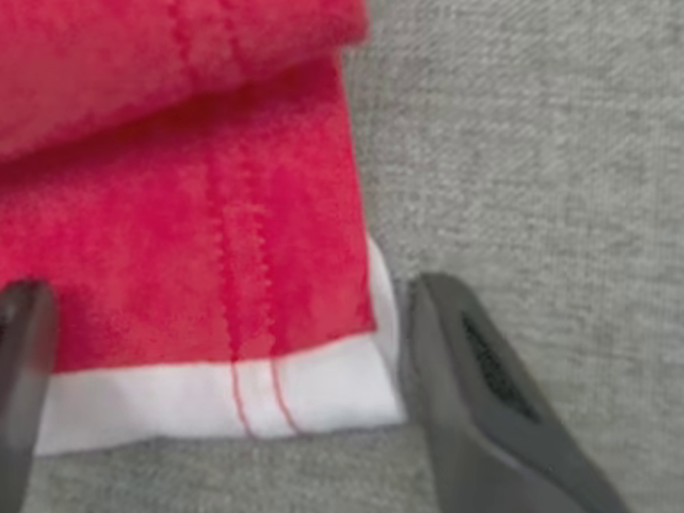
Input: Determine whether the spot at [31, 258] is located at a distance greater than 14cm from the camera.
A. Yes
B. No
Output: B
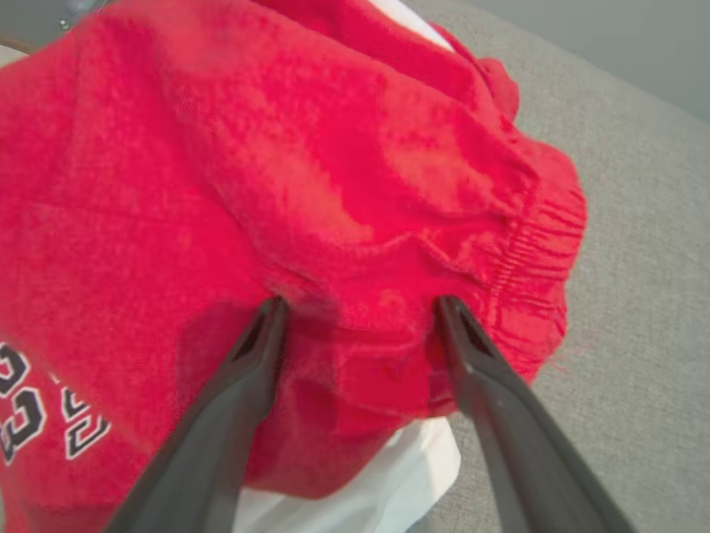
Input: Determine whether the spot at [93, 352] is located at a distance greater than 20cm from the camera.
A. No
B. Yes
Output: A
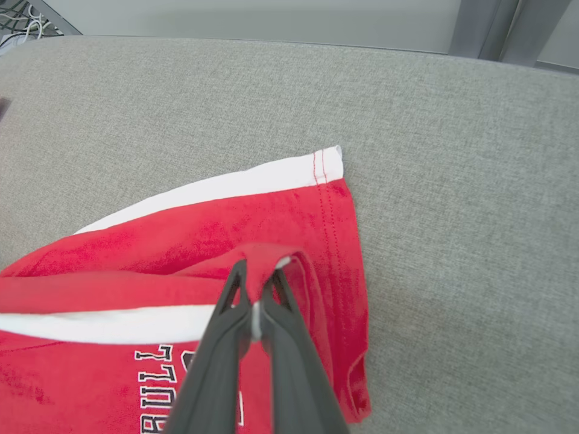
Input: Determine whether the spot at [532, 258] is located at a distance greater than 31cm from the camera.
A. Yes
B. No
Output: B
